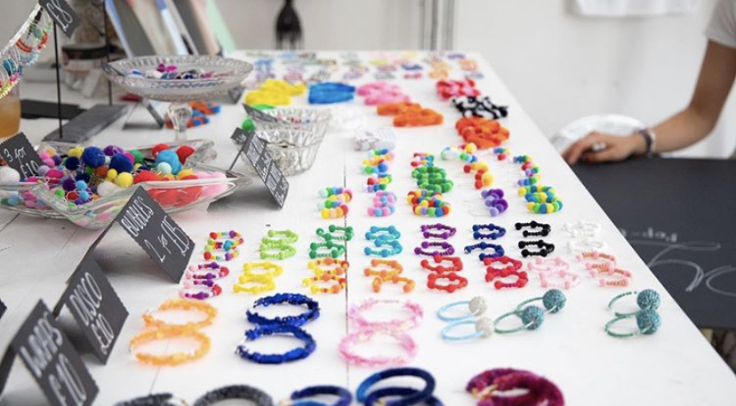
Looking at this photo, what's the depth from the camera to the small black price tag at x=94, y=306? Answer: about 111.0 cm
